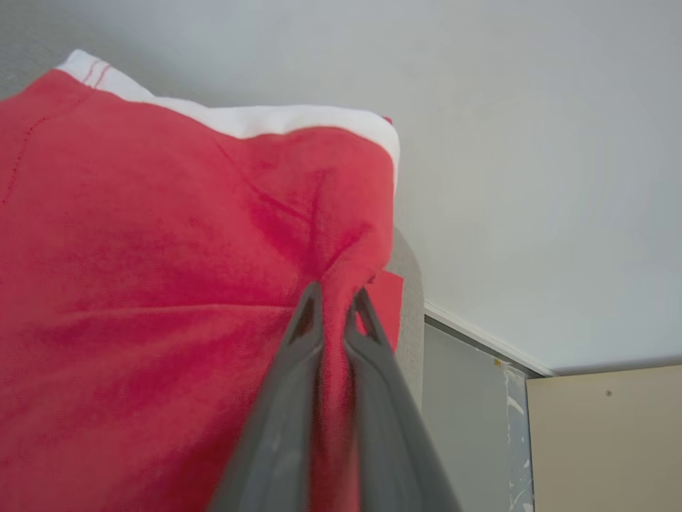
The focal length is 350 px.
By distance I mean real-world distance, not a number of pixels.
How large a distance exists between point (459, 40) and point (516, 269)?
380mm

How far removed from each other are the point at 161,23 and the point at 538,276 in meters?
0.617

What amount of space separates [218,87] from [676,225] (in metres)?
0.593

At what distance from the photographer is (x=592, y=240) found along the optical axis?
48.8 cm

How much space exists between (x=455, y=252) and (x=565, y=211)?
0.551 feet

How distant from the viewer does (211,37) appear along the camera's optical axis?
369 mm

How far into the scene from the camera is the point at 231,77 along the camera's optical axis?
39.9 cm

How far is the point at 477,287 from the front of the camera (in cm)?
63.9

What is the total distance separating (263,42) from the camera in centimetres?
36.5

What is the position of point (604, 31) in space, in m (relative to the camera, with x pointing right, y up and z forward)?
(0.227, 0.194, 0.300)

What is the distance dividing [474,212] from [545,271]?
7.22 inches

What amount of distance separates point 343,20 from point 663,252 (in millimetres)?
516

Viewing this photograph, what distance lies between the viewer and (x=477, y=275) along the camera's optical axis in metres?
0.614

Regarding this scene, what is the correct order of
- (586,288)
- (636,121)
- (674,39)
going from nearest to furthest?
1. (674,39)
2. (636,121)
3. (586,288)

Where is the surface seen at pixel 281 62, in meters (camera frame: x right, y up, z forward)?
(-0.061, 0.201, 0.378)

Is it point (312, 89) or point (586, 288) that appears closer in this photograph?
point (312, 89)

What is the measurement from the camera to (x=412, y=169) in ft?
1.499

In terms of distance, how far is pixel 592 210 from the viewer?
0.450 meters

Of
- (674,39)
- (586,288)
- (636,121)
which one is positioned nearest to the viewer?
(674,39)

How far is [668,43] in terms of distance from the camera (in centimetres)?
29.2

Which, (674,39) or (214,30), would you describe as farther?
(214,30)

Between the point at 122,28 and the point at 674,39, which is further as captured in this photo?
the point at 122,28

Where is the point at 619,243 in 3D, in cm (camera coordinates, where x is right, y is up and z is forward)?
(39.7, 1.8, 48.2)
